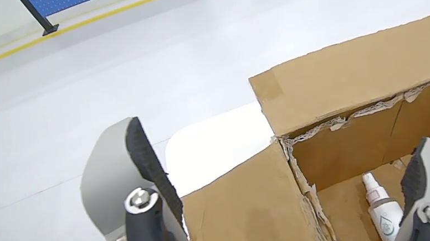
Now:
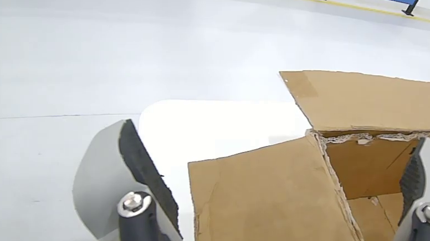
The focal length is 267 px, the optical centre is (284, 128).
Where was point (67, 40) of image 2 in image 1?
[119, 85]
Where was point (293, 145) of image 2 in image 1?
[261, 156]
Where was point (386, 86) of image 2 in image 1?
[364, 48]
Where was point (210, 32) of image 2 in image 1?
[231, 27]
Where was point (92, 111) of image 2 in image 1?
[158, 139]
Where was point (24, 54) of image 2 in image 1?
[92, 111]
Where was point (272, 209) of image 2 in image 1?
[248, 224]
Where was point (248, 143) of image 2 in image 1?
[259, 144]
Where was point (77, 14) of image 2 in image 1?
[119, 59]
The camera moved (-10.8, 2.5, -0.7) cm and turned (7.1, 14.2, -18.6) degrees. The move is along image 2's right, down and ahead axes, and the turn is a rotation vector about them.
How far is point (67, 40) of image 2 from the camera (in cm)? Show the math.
Match in image 1: (119, 85)
Lens distortion: too large to triangulate
Depth by eye ≈ 142.9 cm
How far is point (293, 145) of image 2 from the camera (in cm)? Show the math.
Match in image 1: (261, 156)
Lens distortion: small
Without the rotation = (261, 156) rotated by (-7.1, -14.2, 18.6) degrees = (177, 171)
Shift in x = 177 - 293 = -116 px
Pixels from centre = 177 - 284 = -107 px
Depth = (focal length × move right - pixels from centre × move ahead) / shift = (267 × (-10.8) - (-107) × (-0.7)) / (-116) = (-2883.6 - 74.9) / (-116) = -2958.5 / (-116) = 25.5 cm
